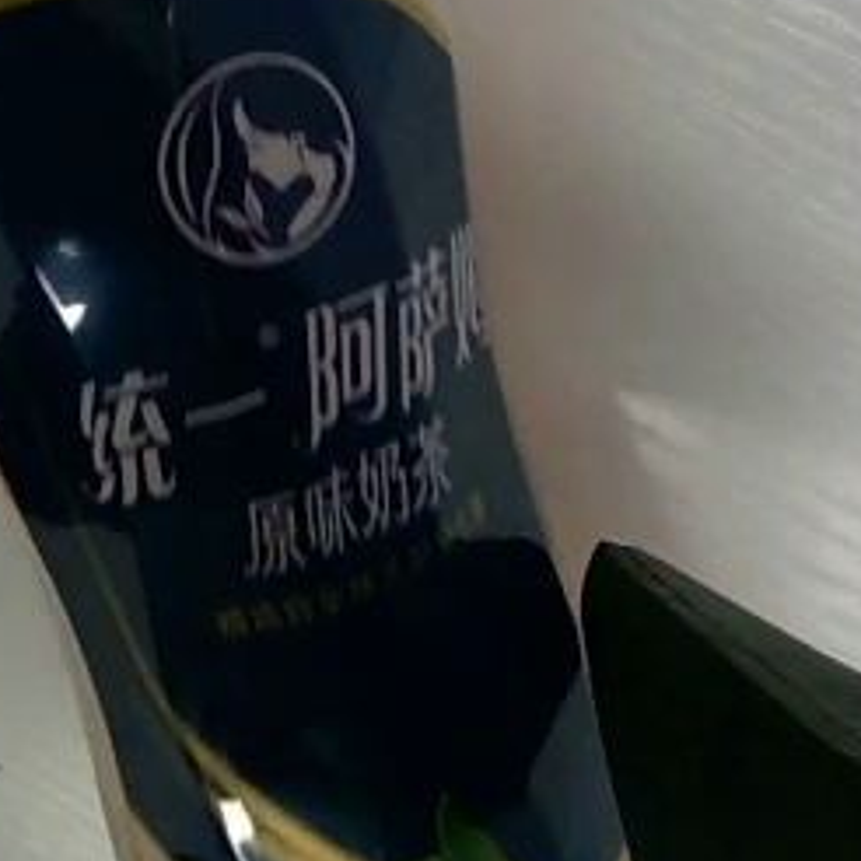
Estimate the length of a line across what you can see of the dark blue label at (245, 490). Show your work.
Actual size ≈ 4.6 cm
Edges: (52, 574), (495, 382)
Size in the image = sqrt((495 - 52)^2 + (574 - 382)^2) = 483 px
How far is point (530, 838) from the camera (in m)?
0.136
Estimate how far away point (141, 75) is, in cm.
10.8
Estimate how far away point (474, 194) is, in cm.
16.6
